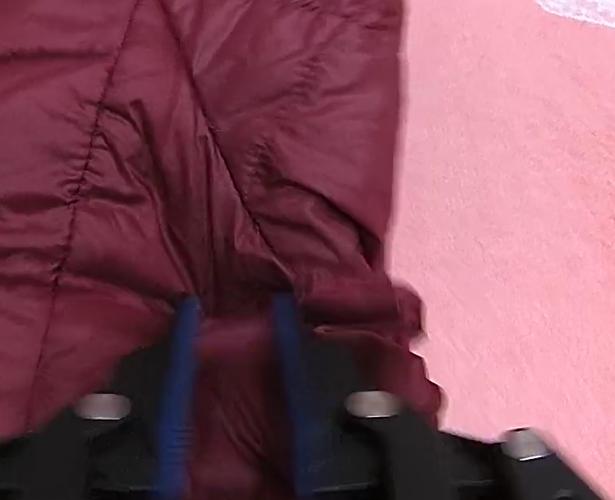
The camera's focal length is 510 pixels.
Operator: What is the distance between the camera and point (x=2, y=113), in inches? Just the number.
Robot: 4.1
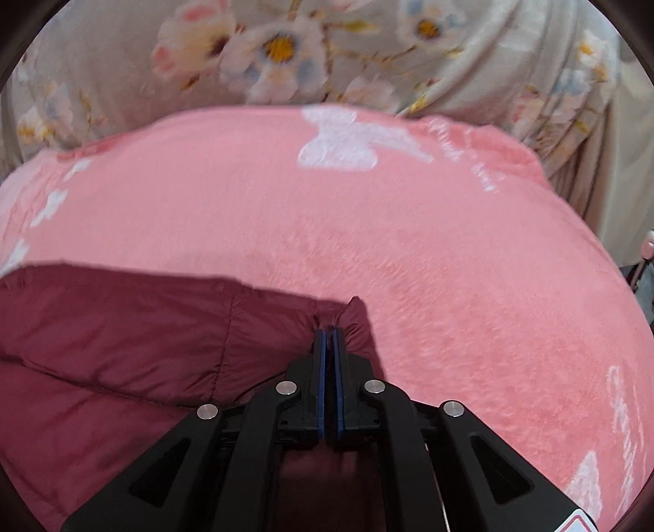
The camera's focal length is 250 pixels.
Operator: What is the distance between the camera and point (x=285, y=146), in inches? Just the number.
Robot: 12.8
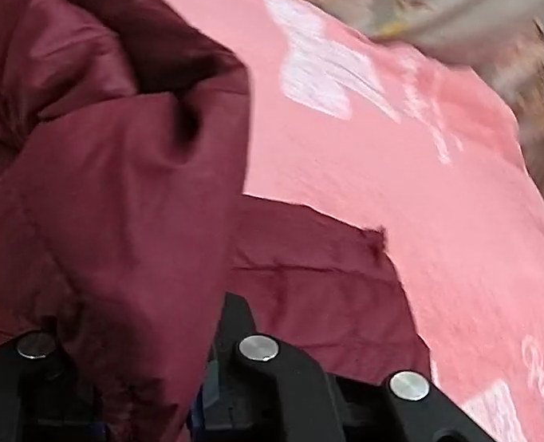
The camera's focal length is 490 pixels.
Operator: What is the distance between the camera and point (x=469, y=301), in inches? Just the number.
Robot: 20.6
